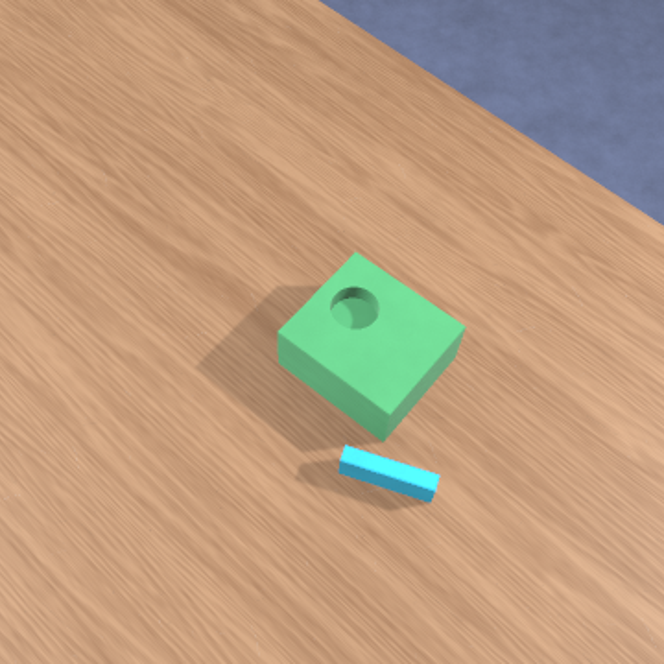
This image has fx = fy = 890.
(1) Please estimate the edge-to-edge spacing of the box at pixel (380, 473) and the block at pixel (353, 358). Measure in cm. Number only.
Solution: 1.7
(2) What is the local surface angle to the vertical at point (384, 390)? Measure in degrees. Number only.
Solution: 90
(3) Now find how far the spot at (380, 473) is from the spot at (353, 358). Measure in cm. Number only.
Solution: 6.7
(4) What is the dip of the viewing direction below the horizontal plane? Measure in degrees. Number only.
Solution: 61
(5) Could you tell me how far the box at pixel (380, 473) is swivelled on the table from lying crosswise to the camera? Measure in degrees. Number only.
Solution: 18
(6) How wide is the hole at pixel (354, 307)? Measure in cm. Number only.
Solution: 3.0
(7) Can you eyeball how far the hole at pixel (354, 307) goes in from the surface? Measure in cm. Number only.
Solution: 1.3
